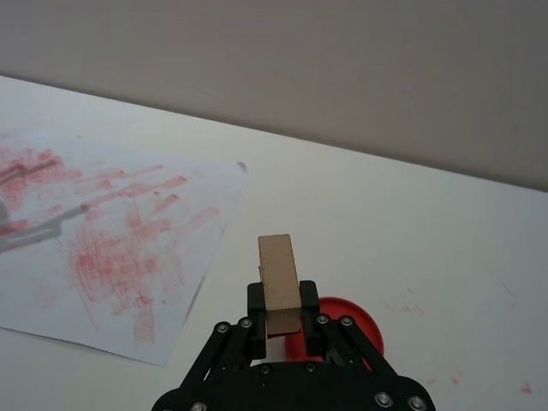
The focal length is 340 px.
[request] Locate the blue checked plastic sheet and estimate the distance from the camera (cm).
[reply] I can't spot any blue checked plastic sheet.
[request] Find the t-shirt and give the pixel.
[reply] No t-shirt in view, so I can't say.
[request] Where in the image can you see the paper?
[reply] column 104, row 240
